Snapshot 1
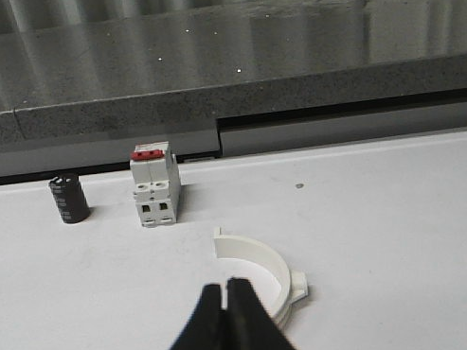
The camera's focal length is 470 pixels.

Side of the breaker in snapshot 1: left.
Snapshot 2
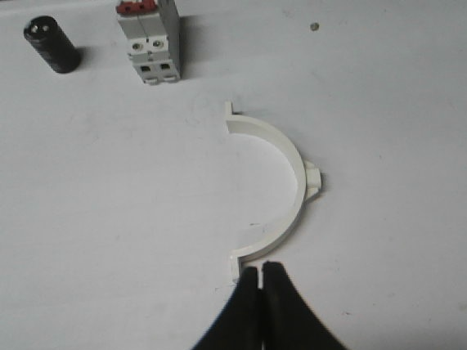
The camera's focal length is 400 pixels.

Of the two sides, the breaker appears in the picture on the left.
